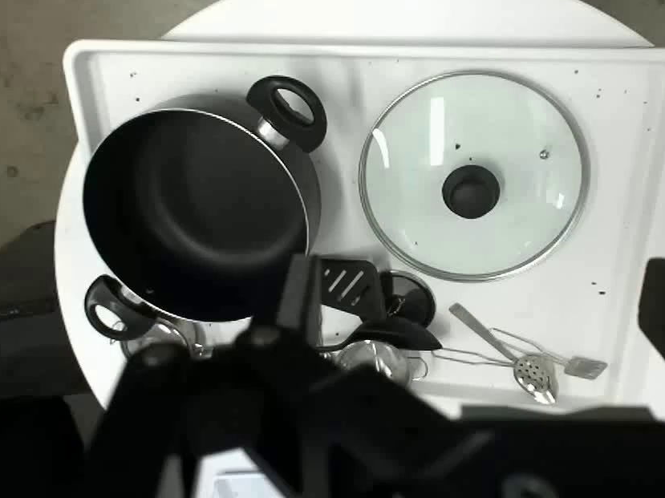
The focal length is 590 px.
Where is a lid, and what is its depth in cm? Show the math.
Pixel: (474, 152)
Endpoints: (387, 246), (557, 105)
Span in pixels = sqrt((557 - 387)^2 + (246 - 105)^2) = 221 px
Real span ≈ 24.8 cm
Distance = focal length * real span / span in pixels = 590 * 24.8 / 221 = 66.2 cm
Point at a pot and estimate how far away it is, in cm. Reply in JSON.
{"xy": [202, 210], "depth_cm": 72.5}
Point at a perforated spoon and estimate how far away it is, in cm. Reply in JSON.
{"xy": [534, 374], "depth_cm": 74.2}
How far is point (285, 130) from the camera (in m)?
0.55
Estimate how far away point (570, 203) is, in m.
0.65
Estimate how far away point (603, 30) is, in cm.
57.6
